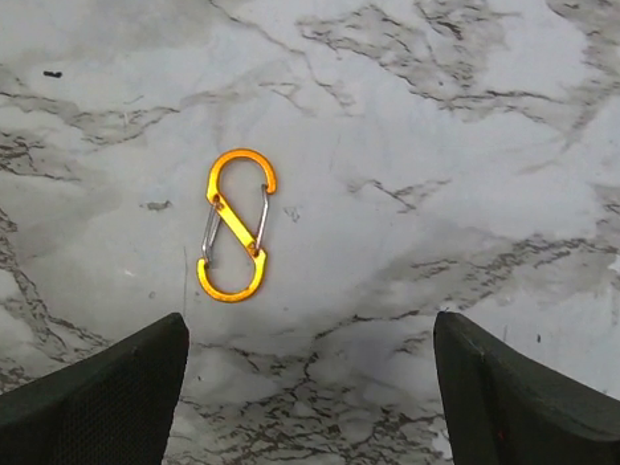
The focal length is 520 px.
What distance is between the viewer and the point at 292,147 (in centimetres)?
18.1

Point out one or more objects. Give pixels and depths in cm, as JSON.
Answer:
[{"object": "orange S-shaped metal carabiner", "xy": [236, 243], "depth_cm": 17.9}]

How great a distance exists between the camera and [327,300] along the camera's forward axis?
17.6cm

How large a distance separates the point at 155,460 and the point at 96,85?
0.423 feet

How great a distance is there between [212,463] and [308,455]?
0.033m

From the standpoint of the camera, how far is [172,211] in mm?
181

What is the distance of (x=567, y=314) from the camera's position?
0.172 meters

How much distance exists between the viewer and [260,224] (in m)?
0.178

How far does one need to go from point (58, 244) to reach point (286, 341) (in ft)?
0.280

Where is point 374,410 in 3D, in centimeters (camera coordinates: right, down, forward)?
(2.2, 6.0, 17.3)

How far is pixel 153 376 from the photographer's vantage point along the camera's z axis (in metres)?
0.119

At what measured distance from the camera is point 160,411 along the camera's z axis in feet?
0.407

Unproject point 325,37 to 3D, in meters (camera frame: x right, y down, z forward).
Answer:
(0.005, -0.067, 0.183)

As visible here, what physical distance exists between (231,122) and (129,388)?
4.10 inches

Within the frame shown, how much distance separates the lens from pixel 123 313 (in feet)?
0.589
